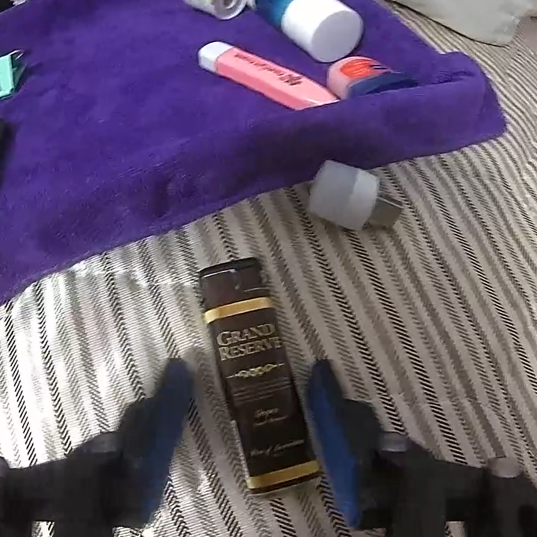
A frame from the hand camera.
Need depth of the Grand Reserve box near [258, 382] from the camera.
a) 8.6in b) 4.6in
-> b) 4.6in
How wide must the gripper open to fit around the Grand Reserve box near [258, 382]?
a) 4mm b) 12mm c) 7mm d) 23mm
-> d) 23mm
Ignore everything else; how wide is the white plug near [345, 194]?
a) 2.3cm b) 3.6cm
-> a) 2.3cm
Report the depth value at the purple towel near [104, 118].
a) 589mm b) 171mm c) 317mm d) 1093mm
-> b) 171mm
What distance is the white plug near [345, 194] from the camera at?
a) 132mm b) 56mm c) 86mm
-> a) 132mm
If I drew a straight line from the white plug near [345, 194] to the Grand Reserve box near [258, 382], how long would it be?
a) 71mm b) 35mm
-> a) 71mm
